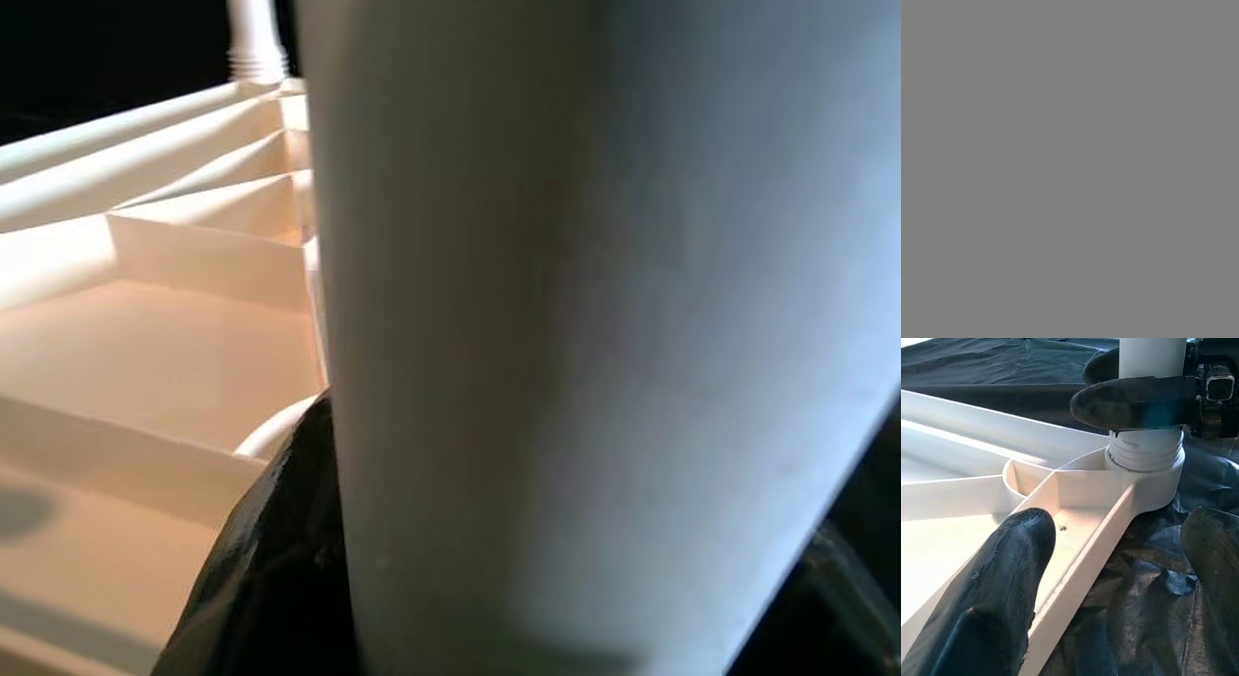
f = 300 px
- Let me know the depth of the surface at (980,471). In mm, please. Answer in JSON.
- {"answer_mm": 242}
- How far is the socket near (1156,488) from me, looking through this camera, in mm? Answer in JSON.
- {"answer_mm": 184}
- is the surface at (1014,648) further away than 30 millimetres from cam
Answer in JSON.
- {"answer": true}
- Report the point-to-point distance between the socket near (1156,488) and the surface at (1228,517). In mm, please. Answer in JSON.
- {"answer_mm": 110}
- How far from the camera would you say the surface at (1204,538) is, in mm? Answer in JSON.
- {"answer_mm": 82}
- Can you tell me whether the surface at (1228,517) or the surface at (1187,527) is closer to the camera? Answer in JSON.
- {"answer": "surface at (1228,517)"}
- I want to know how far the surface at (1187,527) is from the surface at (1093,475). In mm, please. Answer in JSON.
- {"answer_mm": 98}
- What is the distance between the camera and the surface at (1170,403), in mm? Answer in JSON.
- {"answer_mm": 140}
